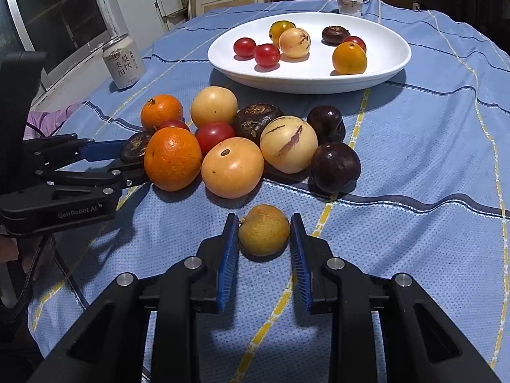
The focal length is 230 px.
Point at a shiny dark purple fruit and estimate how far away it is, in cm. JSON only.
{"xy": [334, 163], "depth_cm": 13.3}
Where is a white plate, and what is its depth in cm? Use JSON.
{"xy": [388, 51], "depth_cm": 24.3}
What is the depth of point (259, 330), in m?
0.10
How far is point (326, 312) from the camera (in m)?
0.06
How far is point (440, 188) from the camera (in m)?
0.13
